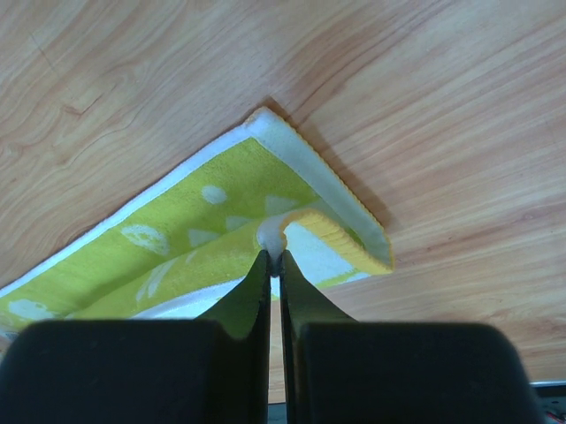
d(the spot at pixel <228, 160>, the spot at pixel <23, 260>) (centimetres) = 23
the spot at pixel <409, 70> depth (centimetres) = 13
the spot at pixel <530, 261> range from camera (centimetres) = 21
